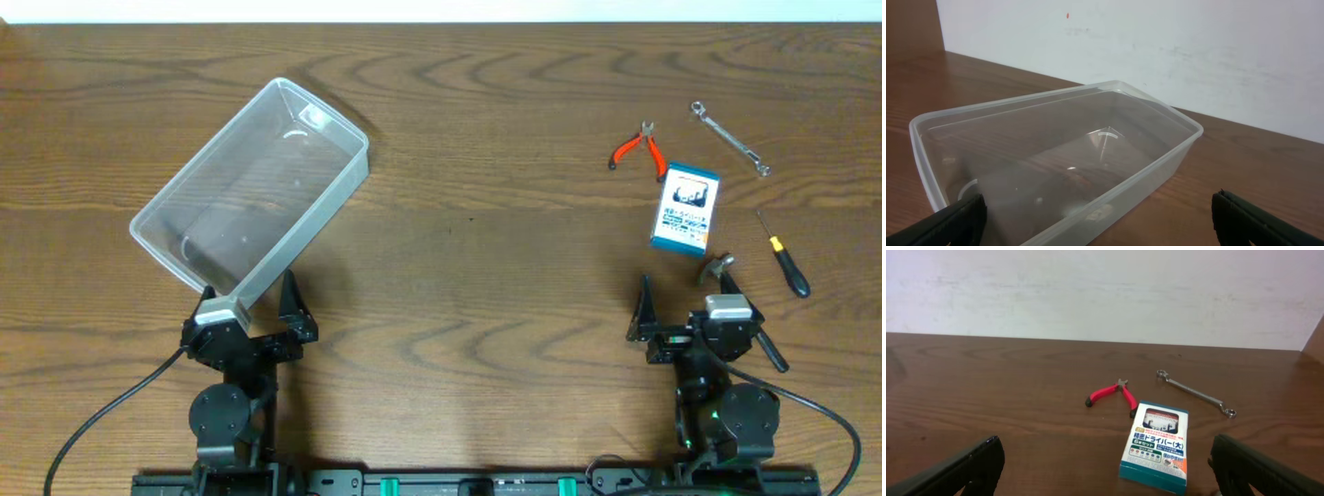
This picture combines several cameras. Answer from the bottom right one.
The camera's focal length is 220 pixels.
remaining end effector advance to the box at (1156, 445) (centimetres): 14.8
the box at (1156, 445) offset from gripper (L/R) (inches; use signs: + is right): 2.6
